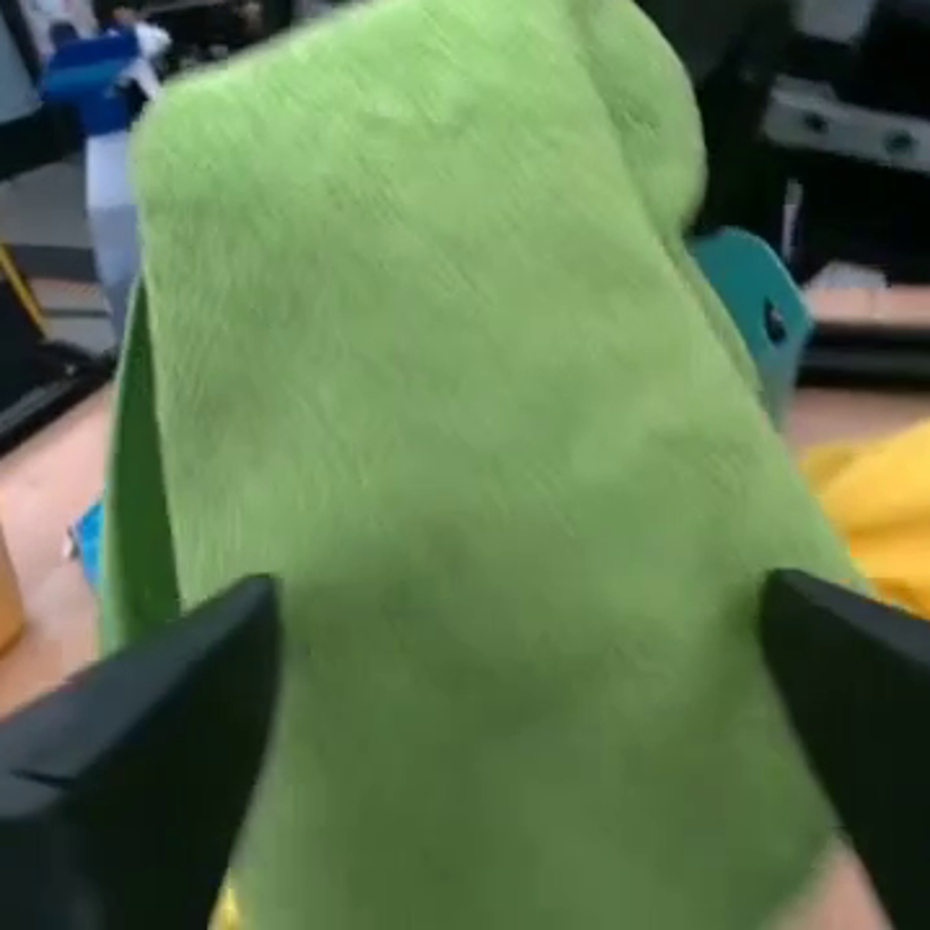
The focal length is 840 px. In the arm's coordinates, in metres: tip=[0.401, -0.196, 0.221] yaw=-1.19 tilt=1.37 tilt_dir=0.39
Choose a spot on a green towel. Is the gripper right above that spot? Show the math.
Green towel: pixel (439, 369)
Going straight down, the gripper lands at: (519, 619)
Offset right in the picture ≈ -0.009 m
Offset up in the picture ≈ 0.020 m
Picture right, in the arm's axes = (cos(yaw), sin(yaw)) = (cos(-1.19), sin(-1.19)) = (0.372, -0.928)
Picture up, in the arm's axes = (-sin(yaw), cos(yaw)) = (0.928, 0.372)
Move = offset right × picture right + offset up × picture up = -0.009 × (0.372, -0.928) + 0.020 × (0.928, 0.372) = (0.015, 0.016) m
New position = tip + move = (0.401, -0.196) + (0.015, 0.016) = (0.416, -0.180) m
Distance to move = √(0.015² + 0.016²) = 0.022 m
Lined up (within 0.02 m)? 0.022 ≥ 0.02, so no
